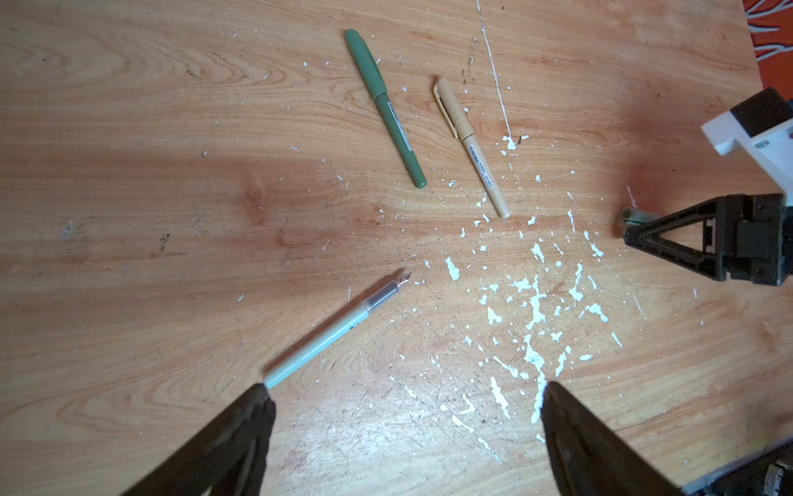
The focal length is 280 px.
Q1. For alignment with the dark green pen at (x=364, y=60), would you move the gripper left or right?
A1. Going by the photo, left.

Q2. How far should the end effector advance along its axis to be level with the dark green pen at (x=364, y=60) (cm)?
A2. I'd say 21.5 cm.

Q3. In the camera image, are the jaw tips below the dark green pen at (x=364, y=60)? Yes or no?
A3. Yes.

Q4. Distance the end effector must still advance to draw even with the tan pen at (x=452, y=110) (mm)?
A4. Something like 222 mm.

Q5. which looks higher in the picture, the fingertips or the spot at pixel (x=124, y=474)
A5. The fingertips are higher in the picture.

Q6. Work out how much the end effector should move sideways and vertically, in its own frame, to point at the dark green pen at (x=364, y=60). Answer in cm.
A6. You'd move 2.9 cm left and 10.8 cm up.

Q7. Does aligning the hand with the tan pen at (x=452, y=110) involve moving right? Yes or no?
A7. Yes

